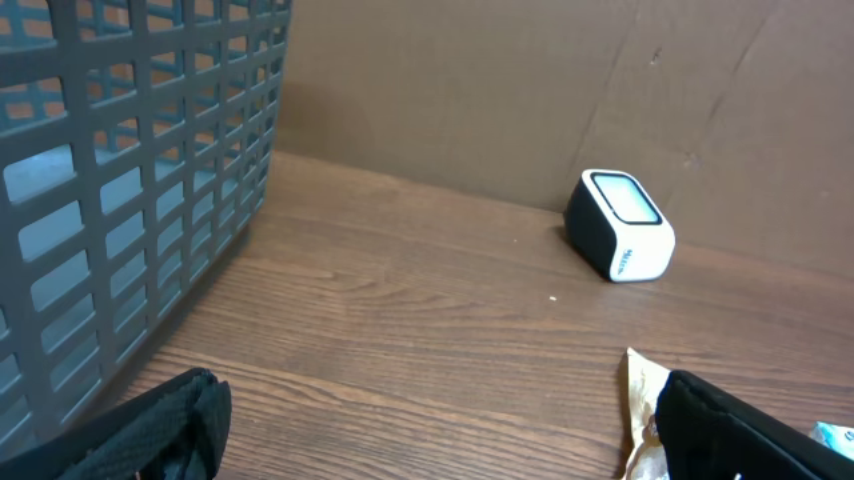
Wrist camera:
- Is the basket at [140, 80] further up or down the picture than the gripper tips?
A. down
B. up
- B. up
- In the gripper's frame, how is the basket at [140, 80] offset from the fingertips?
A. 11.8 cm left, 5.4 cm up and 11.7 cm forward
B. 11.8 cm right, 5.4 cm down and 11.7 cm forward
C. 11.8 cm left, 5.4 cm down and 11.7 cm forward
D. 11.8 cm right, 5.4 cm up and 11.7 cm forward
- A. 11.8 cm left, 5.4 cm up and 11.7 cm forward
